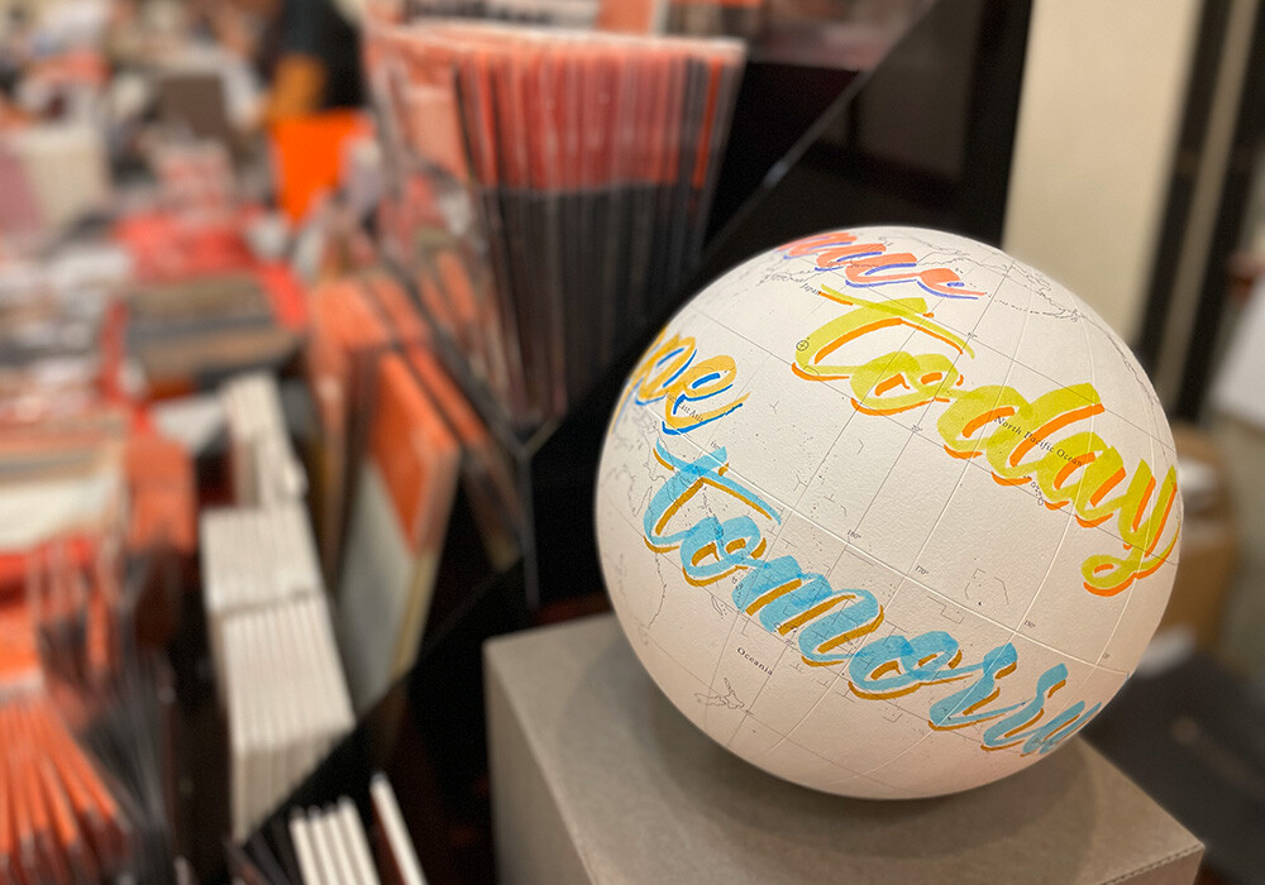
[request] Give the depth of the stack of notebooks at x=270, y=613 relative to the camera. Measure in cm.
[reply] 95
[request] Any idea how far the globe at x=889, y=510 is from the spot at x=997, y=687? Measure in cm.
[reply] 9
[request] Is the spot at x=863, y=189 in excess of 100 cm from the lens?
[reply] nope
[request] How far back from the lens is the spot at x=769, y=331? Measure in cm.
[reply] 54
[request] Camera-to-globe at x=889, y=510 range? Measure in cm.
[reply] 51
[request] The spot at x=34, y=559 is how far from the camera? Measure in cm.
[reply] 107
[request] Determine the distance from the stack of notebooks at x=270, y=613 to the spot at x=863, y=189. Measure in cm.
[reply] 56
